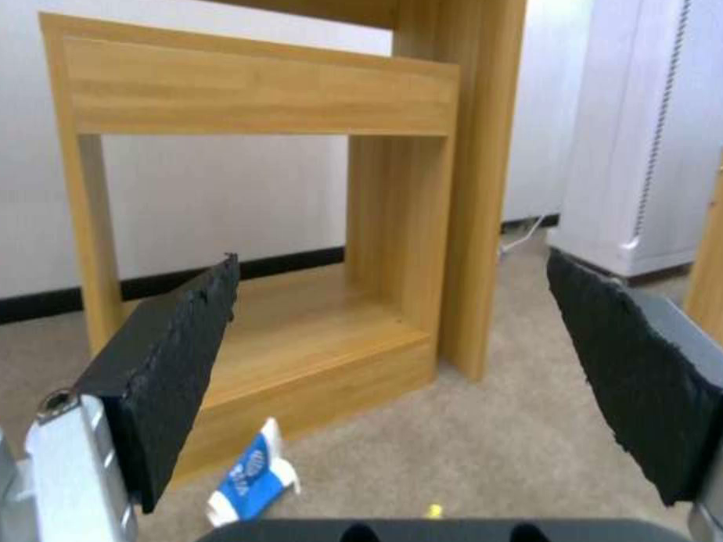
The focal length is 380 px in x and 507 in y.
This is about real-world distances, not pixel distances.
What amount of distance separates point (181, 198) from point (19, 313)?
42.5 centimetres

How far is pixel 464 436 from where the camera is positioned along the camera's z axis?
0.65 m

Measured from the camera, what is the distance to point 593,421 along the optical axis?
0.69 metres

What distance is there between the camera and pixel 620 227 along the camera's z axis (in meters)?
1.18

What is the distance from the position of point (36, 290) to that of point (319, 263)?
753mm

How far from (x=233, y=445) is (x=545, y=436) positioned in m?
0.53

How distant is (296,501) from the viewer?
53.7cm

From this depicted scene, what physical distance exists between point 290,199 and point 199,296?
112.2 cm

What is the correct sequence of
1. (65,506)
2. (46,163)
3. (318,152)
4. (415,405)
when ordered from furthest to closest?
(318,152) → (46,163) → (415,405) → (65,506)

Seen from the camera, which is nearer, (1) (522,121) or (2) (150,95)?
(2) (150,95)

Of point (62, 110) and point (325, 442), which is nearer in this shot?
point (62, 110)

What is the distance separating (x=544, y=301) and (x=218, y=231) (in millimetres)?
977

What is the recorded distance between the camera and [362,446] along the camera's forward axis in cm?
62.3

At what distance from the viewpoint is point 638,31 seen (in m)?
1.08

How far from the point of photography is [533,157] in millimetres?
1697

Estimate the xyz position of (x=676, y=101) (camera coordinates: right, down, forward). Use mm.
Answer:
(891, -360, 1052)

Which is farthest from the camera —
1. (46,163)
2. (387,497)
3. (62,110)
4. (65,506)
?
(46,163)

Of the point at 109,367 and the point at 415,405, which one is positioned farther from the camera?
the point at 415,405

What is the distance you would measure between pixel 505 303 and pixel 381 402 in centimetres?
55.5

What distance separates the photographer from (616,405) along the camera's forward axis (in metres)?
0.09

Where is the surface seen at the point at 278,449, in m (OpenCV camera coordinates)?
(-0.120, 0.194, 0.548)

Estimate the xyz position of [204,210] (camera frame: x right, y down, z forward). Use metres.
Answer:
(-0.447, -0.129, 1.080)

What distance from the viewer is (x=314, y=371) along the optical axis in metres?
0.62
